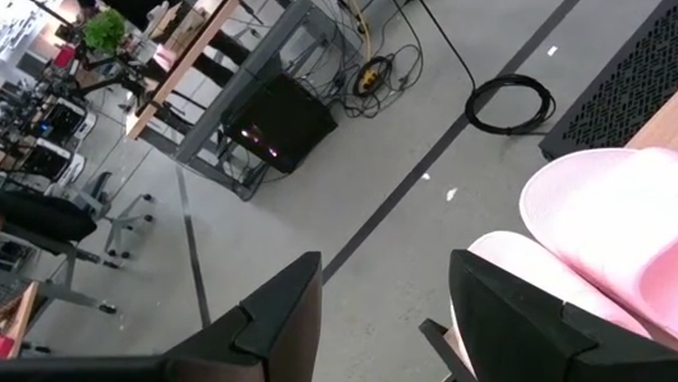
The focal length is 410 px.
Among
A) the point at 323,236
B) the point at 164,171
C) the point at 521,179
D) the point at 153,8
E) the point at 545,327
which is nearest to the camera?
the point at 545,327

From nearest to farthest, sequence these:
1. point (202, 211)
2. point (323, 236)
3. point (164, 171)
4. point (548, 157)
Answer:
point (548, 157)
point (323, 236)
point (202, 211)
point (164, 171)

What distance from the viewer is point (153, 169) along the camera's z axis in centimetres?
435.0

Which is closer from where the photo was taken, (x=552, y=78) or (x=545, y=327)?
(x=545, y=327)

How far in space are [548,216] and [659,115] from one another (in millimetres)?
122

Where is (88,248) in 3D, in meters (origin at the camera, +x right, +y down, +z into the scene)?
(-2.404, 0.553, 3.972)

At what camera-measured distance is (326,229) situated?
210.3 centimetres

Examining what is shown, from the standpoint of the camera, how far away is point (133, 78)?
2427 mm

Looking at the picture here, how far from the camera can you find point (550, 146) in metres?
0.848

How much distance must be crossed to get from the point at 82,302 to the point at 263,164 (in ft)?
6.097

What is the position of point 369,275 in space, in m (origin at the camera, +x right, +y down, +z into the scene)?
(0.131, 0.361, 1.770)

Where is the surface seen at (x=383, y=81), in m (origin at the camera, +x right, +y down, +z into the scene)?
(0.256, -0.627, 2.364)

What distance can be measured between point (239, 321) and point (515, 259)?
27.1 cm

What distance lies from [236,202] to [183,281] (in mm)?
647

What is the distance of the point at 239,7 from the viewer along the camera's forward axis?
7.388 feet

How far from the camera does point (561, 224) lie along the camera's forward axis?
286 millimetres

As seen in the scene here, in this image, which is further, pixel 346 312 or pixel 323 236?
pixel 323 236

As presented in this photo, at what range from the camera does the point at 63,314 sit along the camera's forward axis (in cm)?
397.7

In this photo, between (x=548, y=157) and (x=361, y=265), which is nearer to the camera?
(x=548, y=157)

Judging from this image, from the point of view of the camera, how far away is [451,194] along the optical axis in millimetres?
1680

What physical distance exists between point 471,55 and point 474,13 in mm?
295

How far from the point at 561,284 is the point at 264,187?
8.283 ft

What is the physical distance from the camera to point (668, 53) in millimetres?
762
